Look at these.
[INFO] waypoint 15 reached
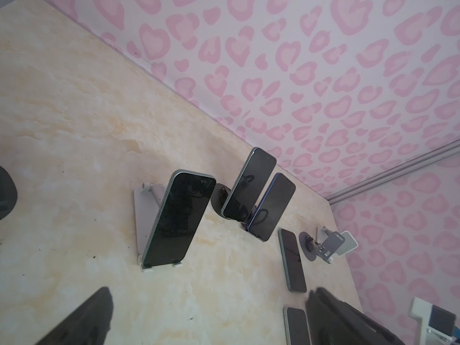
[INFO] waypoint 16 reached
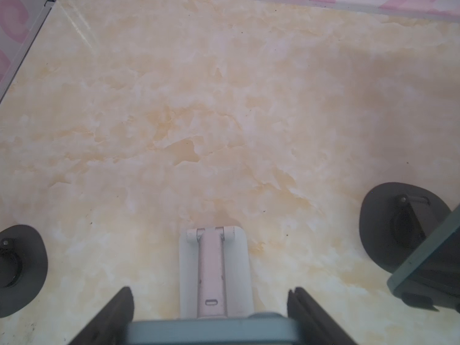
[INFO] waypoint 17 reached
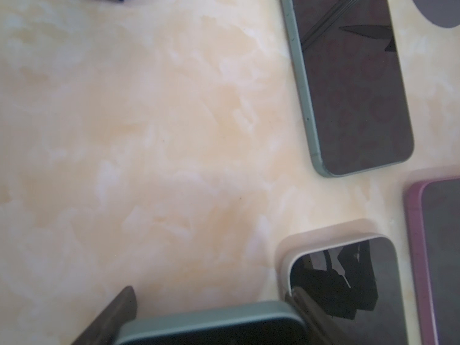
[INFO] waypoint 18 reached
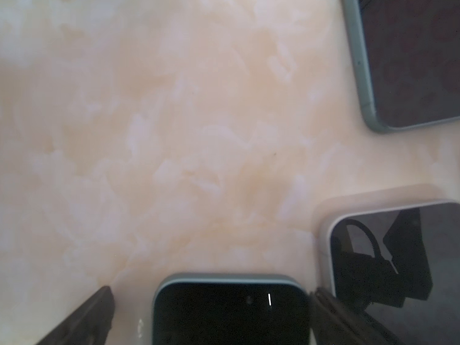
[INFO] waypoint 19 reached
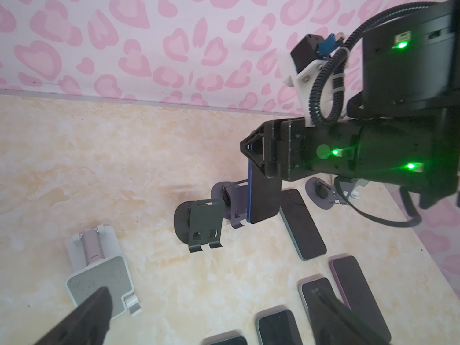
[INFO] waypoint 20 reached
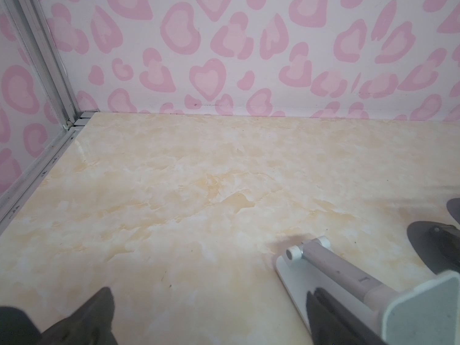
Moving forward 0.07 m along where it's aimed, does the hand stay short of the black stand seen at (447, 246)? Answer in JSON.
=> {"value": true}
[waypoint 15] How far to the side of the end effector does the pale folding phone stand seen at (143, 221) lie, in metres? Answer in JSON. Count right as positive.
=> {"right_m": -0.104}
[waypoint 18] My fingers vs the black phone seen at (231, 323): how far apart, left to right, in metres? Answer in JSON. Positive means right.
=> {"right_m": 0.010}
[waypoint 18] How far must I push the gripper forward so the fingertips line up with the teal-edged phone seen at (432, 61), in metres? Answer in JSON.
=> {"value_m": 0.045}
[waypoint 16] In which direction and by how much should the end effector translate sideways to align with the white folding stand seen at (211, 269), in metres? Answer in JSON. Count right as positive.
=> {"right_m": 0.003}
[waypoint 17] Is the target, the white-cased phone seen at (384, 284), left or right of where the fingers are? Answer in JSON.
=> {"value": "right"}
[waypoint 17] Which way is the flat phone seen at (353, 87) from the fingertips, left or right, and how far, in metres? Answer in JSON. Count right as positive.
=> {"right_m": 0.082}
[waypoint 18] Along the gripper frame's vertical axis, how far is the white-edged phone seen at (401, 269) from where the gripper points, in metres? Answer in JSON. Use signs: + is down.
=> {"down_m": -0.013}
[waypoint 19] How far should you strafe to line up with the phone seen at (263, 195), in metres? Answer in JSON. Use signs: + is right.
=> {"right_m": 0.095}
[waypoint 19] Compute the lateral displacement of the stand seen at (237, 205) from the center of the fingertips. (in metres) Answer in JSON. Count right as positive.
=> {"right_m": 0.055}
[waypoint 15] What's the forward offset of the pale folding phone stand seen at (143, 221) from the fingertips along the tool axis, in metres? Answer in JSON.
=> {"value_m": 0.211}
